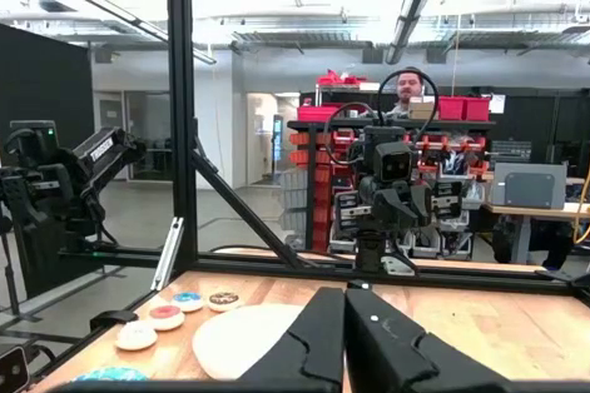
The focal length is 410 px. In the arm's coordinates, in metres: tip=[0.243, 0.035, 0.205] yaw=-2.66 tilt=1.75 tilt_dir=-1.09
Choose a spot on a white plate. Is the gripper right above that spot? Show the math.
White plate: at (238, 336)
Where the gripper would land: below the picture
Offset right in the picture: about -0.087 m
Offset up in the picture: about 0.375 m
Picture right, in the arm's axes = (cos(yaw), sin(yaw)) = (cos(-2.66), sin(-2.66)) = (-0.886, -0.463)
Picture up, in the arm's axes = (-sin(yaw), cos(yaw)) = (0.463, -0.886)
Move = offset right * picture right + offset up * picture up = -0.087 * (-0.886, -0.463) + 0.375 * (0.463, -0.886) = (0.251, -0.292) m
Target = tip + move = (0.243, 0.035) + (0.251, -0.292) = (0.494, -0.257) m
Length of the move = sqrt(0.251^2 + (-0.292)^2) = 0.385 m
Lined up (within 0.02 m)? 0.385 >= 0.02, so no
